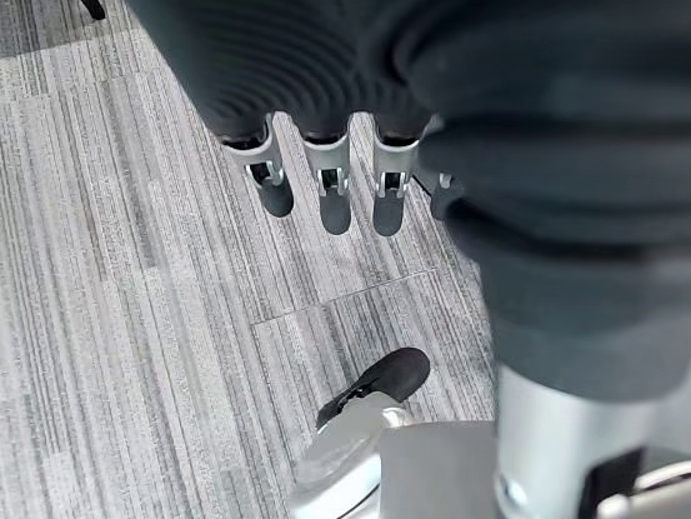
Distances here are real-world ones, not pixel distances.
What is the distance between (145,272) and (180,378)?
16.0 cm

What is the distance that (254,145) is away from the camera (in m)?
0.128

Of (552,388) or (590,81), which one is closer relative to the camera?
(590,81)

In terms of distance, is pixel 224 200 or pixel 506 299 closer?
pixel 506 299

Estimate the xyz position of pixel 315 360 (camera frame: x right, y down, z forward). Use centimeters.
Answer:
(-4.2, 14.5, 55.6)

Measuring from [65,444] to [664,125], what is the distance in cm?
67.3

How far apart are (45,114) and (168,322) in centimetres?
37.6

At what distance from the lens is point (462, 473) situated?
0.576 feet

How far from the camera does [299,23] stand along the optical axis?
2.52 inches

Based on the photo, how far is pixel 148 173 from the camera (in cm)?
61.5

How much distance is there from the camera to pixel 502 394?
0.274 ft

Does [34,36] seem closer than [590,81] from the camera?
No

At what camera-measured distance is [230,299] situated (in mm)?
573

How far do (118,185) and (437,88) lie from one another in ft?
2.150

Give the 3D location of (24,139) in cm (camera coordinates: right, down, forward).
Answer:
(-47.7, -17.8, 62.5)

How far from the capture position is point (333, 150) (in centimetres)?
14.9

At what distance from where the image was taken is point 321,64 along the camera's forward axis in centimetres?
7.4

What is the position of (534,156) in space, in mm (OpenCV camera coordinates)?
(26, -14, 53)

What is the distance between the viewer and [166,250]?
58.7 centimetres

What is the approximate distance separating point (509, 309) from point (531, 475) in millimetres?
50

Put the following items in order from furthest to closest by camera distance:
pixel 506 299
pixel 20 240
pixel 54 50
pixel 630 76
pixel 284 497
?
pixel 54 50 → pixel 20 240 → pixel 284 497 → pixel 506 299 → pixel 630 76

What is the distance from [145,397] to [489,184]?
1.947 ft

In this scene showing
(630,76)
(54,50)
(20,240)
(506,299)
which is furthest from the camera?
(54,50)
